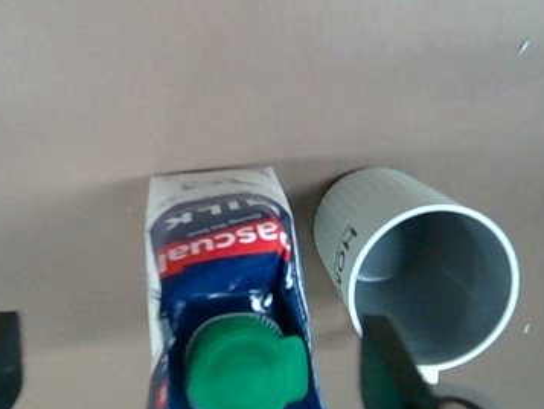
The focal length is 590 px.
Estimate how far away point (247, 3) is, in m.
0.344
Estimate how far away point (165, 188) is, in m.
0.311
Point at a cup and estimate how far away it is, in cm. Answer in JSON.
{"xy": [428, 275], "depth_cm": 33.7}
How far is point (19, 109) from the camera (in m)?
0.346
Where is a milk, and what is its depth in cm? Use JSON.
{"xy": [220, 281], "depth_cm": 20.8}
